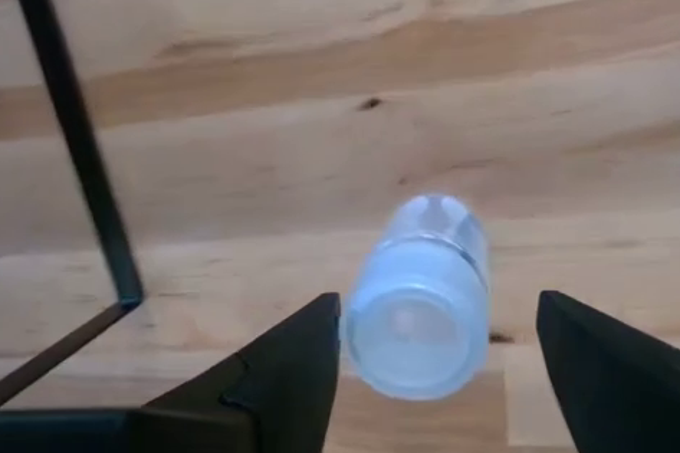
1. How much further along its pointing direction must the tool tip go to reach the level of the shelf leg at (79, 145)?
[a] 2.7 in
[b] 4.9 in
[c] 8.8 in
[a] 2.7 in
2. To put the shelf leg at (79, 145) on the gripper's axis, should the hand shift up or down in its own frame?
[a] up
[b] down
[a] up
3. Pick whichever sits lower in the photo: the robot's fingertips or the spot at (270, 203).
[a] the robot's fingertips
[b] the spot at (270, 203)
[a] the robot's fingertips
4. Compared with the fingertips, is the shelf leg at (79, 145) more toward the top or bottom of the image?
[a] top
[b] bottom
[a] top
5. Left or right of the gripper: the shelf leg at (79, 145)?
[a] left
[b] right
[a] left
